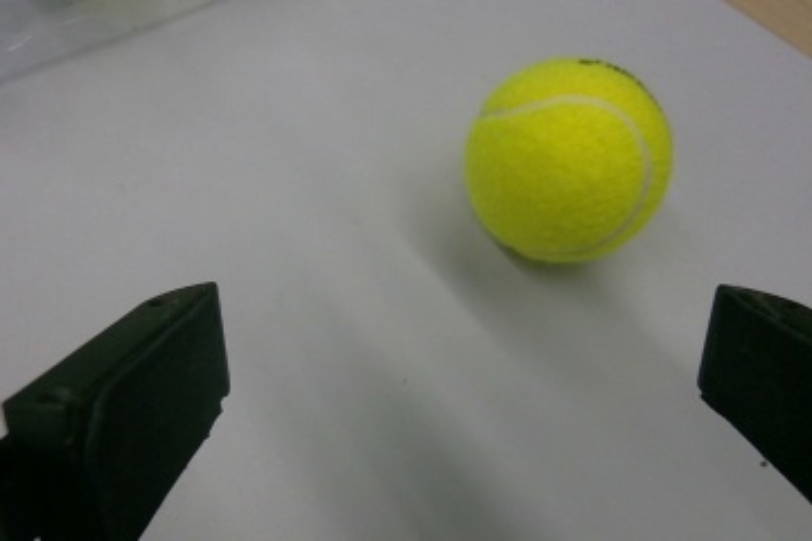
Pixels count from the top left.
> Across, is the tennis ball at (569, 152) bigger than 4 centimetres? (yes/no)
yes
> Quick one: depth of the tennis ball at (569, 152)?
around 13.4 centimetres
